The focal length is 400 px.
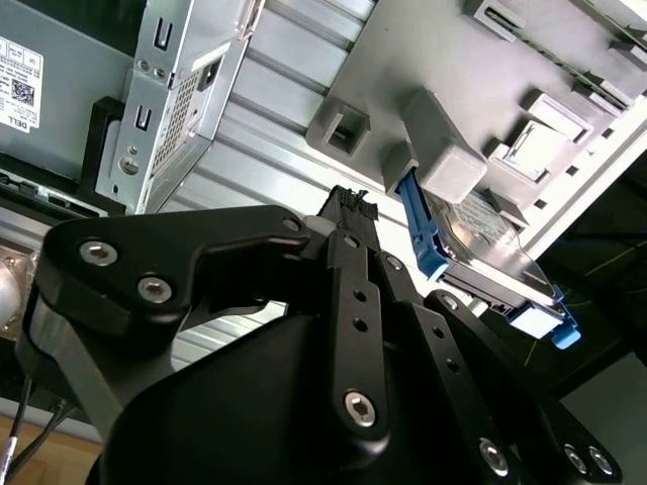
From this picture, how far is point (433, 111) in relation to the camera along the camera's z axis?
0.274 meters

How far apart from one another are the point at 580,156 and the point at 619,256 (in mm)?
1244

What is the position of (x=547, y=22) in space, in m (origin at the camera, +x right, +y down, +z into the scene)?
(0.165, -0.159, 0.289)

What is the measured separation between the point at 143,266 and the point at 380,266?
7.1 cm

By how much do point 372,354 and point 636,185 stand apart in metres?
1.325

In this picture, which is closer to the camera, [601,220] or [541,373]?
[601,220]

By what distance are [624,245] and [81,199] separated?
156.4 centimetres

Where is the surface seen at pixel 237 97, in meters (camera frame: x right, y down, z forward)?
(-0.072, -0.121, 0.338)

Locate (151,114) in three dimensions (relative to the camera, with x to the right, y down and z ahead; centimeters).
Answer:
(-7.6, -5.6, 17.6)

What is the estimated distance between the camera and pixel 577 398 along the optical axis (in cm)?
162.0

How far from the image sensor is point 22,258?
1.442 feet

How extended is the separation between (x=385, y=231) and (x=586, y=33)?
22.5 cm

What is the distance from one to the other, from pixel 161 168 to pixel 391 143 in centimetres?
19.0

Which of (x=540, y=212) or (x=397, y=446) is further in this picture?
(x=540, y=212)

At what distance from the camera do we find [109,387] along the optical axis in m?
0.063

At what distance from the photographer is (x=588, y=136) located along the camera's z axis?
335mm

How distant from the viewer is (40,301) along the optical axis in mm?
73

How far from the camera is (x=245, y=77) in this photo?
32.8cm

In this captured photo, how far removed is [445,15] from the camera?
29.3 cm

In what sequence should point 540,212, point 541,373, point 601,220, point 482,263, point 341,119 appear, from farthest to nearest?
point 541,373, point 601,220, point 540,212, point 341,119, point 482,263

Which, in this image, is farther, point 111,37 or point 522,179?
point 522,179

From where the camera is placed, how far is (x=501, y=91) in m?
0.319

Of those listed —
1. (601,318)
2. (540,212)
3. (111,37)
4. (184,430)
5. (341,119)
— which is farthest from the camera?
(601,318)
